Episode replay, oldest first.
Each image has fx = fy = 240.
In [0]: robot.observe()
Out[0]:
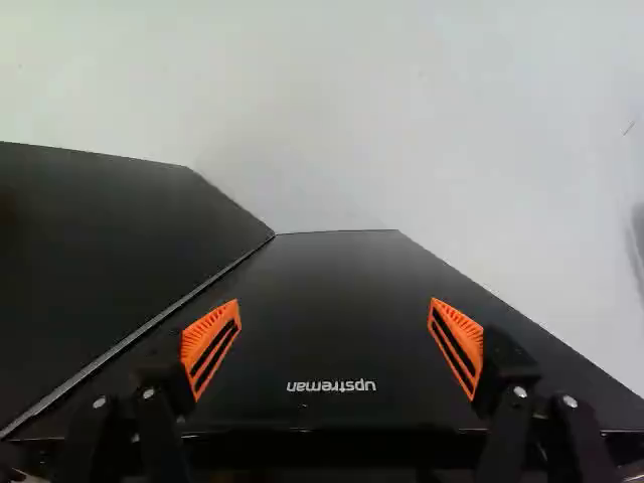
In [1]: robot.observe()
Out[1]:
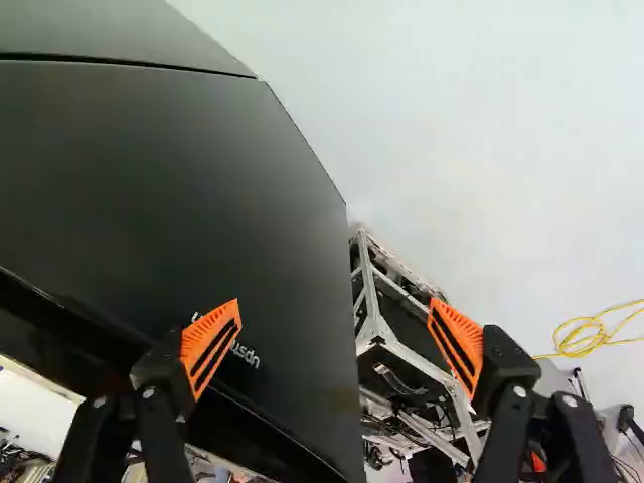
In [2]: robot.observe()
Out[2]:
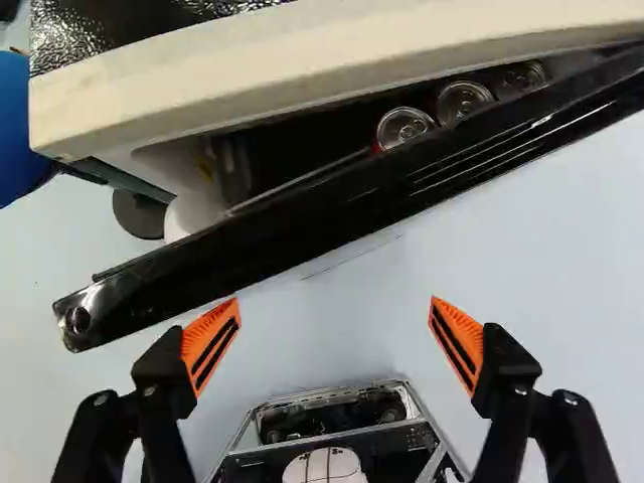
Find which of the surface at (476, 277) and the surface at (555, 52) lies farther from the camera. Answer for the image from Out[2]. surface at (476, 277)
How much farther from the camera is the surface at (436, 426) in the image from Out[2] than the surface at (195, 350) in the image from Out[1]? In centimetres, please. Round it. 43
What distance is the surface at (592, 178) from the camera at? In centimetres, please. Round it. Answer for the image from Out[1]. 83
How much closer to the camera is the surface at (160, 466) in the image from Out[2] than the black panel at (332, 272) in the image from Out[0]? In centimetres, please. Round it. 37
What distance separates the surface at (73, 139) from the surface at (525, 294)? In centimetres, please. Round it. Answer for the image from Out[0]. 184
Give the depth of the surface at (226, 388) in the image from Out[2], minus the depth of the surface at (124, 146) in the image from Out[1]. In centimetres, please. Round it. 69
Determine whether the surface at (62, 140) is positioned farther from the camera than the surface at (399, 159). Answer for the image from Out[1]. no
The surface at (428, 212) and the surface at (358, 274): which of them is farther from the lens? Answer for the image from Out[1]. surface at (428, 212)
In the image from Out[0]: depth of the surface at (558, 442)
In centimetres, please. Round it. 10
